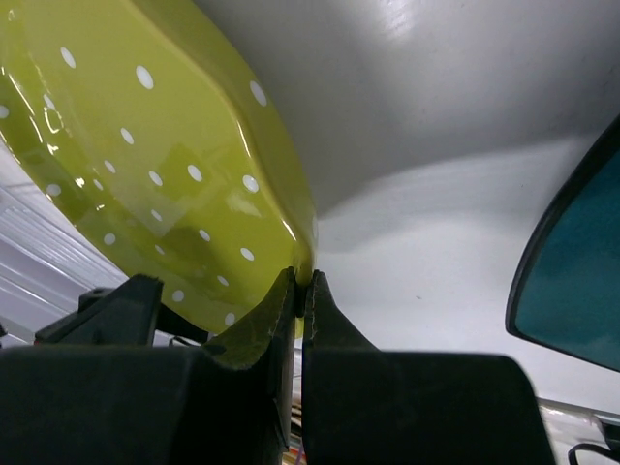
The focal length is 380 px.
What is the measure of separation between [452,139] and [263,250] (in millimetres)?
90

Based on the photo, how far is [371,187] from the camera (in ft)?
0.512

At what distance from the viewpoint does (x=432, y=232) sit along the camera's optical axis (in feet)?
0.541

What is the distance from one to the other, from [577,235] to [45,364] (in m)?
0.124

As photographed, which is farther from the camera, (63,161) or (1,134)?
(63,161)

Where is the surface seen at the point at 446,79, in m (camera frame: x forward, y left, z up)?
(0.105, -0.035, 0.042)

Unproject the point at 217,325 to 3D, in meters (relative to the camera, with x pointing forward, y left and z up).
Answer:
(0.225, 0.059, -0.056)

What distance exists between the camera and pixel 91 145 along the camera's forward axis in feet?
0.640

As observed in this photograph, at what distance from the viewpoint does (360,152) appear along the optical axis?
0.466 feet

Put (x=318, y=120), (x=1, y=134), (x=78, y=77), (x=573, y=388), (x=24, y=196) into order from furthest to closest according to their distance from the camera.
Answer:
1. (x=24, y=196)
2. (x=573, y=388)
3. (x=1, y=134)
4. (x=78, y=77)
5. (x=318, y=120)

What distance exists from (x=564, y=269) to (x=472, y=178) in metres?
0.041

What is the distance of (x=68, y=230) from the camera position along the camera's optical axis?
1.402 feet

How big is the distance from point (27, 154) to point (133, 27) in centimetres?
12.8

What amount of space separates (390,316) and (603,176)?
7.29 inches

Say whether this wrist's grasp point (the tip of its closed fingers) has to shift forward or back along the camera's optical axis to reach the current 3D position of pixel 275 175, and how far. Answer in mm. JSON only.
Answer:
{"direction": "back", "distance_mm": 32}

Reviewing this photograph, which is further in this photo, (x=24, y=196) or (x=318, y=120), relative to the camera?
(x=24, y=196)

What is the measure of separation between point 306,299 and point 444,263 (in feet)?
0.319

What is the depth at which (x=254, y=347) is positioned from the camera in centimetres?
7.5

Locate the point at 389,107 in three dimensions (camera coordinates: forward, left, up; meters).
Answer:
(0.120, -0.023, 0.039)

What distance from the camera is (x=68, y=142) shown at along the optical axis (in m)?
0.203

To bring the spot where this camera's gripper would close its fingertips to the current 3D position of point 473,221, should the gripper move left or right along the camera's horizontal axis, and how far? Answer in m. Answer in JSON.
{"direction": "right", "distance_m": 0.066}

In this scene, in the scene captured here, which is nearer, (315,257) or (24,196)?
(315,257)

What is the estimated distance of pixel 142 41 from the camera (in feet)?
0.397

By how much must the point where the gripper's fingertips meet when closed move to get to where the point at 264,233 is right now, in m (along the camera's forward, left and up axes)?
(0.009, 0.017, 0.017)

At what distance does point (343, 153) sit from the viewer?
146 mm

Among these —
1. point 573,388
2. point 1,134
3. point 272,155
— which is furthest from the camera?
point 573,388

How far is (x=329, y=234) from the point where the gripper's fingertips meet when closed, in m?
0.056
